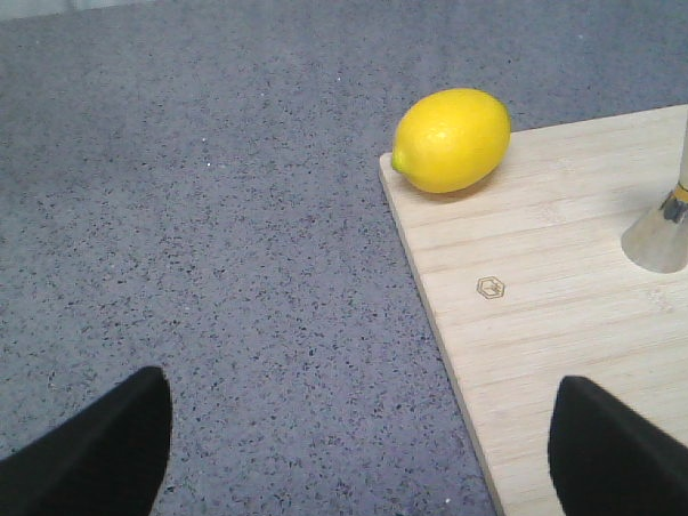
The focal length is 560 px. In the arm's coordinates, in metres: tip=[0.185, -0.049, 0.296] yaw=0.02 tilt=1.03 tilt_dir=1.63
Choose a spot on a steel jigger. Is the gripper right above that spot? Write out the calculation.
Steel jigger: at (657, 242)
Spot straight below the gripper: below the image
Gap right in the image ~ 0.174 m
Gap up in the image ~ 0.174 m
Image right, in the arm's axes = (cos(yaw), sin(yaw)) = (cos(0.02), sin(0.02)) = (1.000, 0.020)
Image up, in the arm's axes = (-sin(yaw), cos(yaw)) = (-0.020, 1.000)
Move = gap right * image right + gap up * image up = 0.174 * (1.000, 0.020) + 0.174 * (-0.020, 1.000) = (0.171, 0.177) m
New position = tip + move = (0.185, -0.049) + (0.171, 0.177) = (0.356, 0.128) m
Distance to move = sqrt(0.171**2 + 0.177**2) = 0.246 m
Lined up (within 0.02 m)? 0.246 >= 0.02, so no
